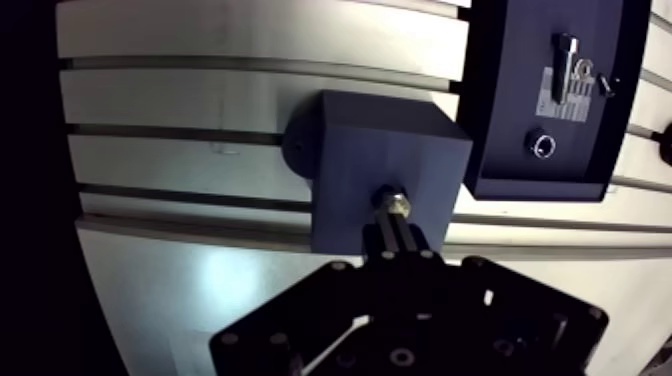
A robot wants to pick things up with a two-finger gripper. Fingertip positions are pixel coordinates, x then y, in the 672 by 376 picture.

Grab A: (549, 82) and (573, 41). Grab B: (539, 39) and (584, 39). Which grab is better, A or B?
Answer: B

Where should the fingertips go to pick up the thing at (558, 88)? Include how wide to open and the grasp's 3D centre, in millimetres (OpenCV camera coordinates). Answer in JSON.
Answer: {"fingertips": [[541, 60], [581, 62]], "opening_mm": 36, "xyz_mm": [165, -89, 215]}

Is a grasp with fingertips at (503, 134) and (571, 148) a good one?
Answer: Yes

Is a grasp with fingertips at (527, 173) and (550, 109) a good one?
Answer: No

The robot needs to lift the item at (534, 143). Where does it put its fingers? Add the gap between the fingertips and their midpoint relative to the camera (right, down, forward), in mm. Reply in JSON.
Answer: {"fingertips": [[514, 136], [562, 149]], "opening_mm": 47, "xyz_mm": [157, -35, 243]}

